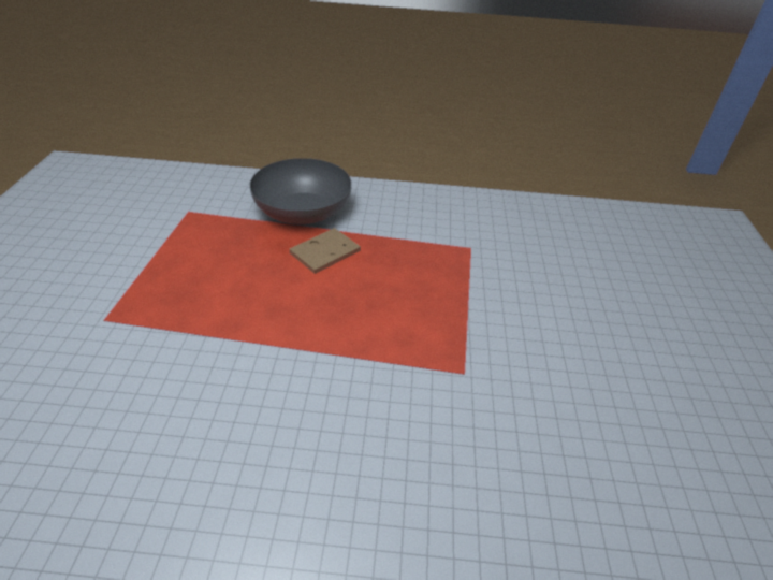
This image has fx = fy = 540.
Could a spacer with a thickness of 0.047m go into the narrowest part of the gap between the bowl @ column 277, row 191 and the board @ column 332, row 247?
No
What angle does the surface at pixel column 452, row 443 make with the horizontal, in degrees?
0
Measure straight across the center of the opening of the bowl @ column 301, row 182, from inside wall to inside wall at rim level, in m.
0.226
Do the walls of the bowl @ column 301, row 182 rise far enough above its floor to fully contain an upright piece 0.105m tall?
No
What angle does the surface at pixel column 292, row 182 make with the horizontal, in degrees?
41
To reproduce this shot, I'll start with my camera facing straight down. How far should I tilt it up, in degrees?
48
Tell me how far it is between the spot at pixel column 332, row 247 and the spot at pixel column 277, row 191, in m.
0.257
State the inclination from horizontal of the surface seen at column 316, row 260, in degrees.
1
